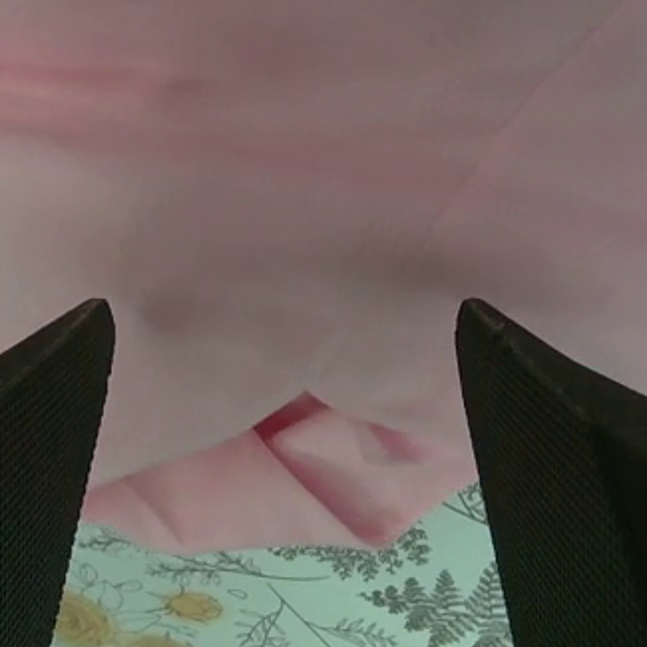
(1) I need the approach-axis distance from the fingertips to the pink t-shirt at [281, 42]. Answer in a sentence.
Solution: Ignoring sideways offset, the pink t-shirt at [281, 42] is ahead of the fingertips along the approach axis by 0.057 metres.
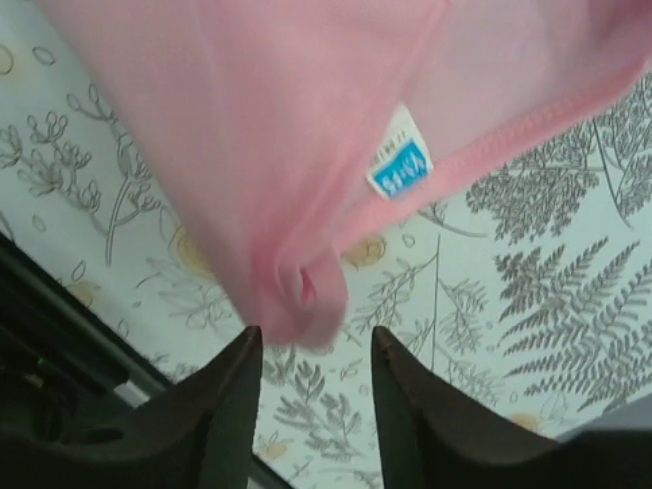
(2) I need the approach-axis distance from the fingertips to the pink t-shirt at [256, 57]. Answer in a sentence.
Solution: Ignoring sideways offset, the pink t-shirt at [256, 57] is ahead of the fingertips along the approach axis by 0.079 metres.
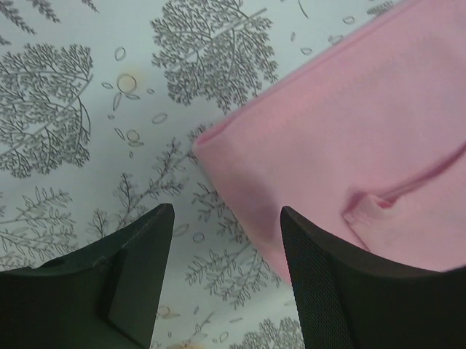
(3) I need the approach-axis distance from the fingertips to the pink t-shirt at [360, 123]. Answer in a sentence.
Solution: Ignoring sideways offset, the pink t-shirt at [360, 123] is ahead of the fingertips along the approach axis by 0.039 metres.
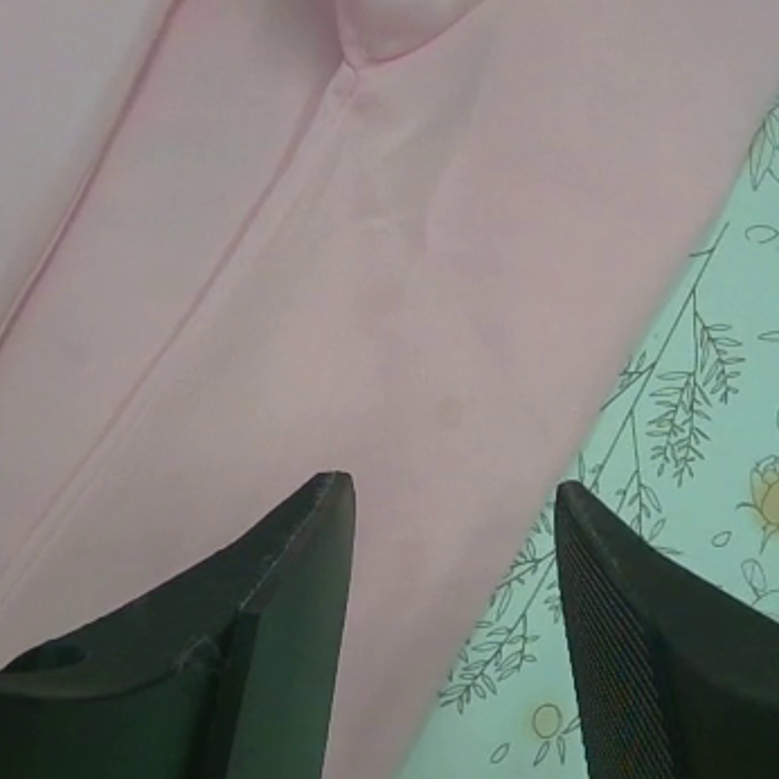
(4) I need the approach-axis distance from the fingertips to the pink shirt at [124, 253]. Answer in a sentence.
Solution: Ignoring sideways offset, the pink shirt at [124, 253] is ahead of the fingertips along the approach axis by 0.081 metres.
